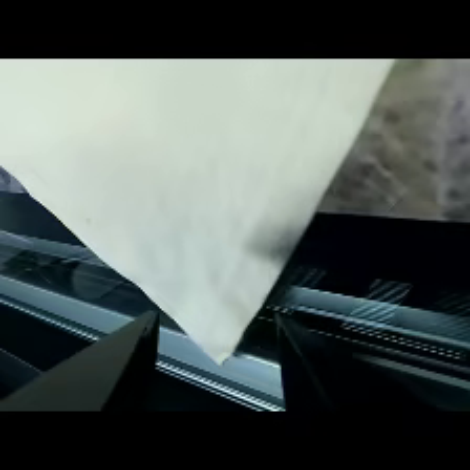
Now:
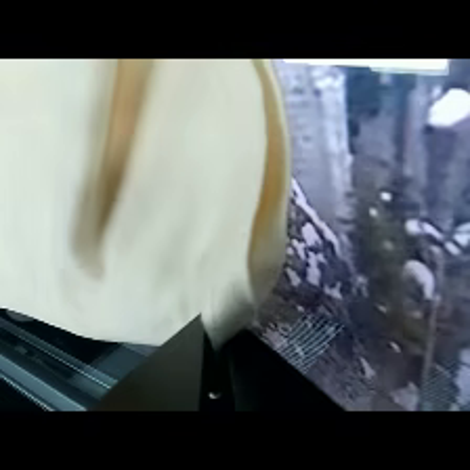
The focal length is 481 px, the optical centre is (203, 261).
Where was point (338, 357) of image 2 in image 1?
moved
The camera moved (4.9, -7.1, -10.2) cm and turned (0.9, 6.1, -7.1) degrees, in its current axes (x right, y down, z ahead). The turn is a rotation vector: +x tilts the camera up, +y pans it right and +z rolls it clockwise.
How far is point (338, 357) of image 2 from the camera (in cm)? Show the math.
Same point in image 1: it moved, so can't triangulate
Depth by eye ≈ 16.7 cm
